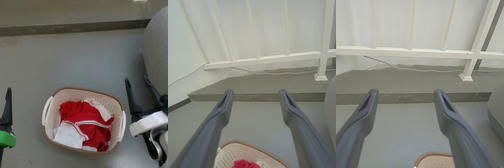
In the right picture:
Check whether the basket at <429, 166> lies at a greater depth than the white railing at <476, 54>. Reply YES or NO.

NO

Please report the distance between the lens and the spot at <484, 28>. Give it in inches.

30.8 in

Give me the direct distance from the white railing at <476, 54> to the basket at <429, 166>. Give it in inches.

26.4 in

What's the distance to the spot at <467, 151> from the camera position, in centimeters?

6.5 cm

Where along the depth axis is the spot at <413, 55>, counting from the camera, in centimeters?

75.8 cm

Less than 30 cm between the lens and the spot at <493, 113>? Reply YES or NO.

NO

